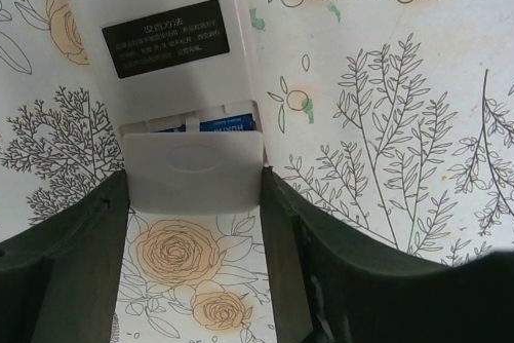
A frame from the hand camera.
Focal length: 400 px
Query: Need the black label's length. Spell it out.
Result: Four centimetres
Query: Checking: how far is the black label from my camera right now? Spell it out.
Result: Thirteen centimetres
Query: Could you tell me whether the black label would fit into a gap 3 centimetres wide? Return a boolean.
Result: True
